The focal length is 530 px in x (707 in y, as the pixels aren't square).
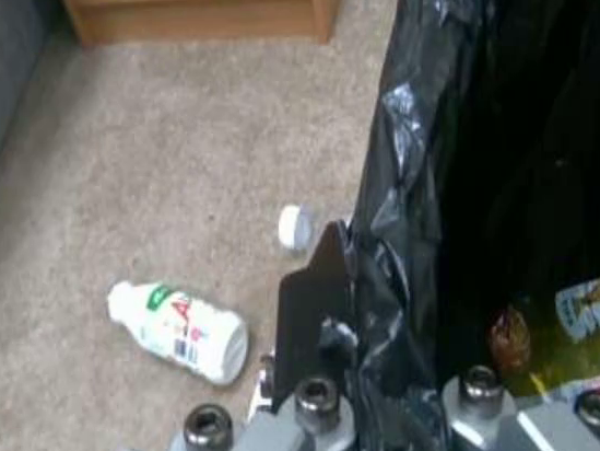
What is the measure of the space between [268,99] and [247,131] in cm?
5.0

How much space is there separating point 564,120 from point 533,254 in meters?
0.047

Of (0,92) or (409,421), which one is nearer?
(409,421)

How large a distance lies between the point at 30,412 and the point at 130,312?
0.423 ft

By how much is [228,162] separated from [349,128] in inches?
5.68

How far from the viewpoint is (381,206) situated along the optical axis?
113mm

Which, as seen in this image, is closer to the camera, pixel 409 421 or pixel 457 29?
pixel 409 421

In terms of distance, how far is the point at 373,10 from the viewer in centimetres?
74.8

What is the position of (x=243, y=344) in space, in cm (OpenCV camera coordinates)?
(-5.1, 8.0, 47.6)

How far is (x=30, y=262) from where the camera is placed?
0.619 meters

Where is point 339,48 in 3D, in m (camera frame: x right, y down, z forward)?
(0.051, -0.172, 0.718)

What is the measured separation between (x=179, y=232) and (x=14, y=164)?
294 mm

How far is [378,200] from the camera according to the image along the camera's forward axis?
0.377 ft

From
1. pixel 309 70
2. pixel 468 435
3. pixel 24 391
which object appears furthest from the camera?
pixel 309 70

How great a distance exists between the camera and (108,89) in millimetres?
778

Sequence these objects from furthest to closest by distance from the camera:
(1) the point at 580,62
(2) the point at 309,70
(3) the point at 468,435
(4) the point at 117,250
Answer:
(2) the point at 309,70
(4) the point at 117,250
(1) the point at 580,62
(3) the point at 468,435

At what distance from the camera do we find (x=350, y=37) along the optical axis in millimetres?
726

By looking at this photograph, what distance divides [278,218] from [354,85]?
178 millimetres

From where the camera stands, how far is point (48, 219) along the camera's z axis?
2.143 ft

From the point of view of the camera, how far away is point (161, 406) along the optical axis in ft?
1.578

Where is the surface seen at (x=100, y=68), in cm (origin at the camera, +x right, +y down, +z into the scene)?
(-30.1, -17.5, 81.1)

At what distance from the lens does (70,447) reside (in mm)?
479
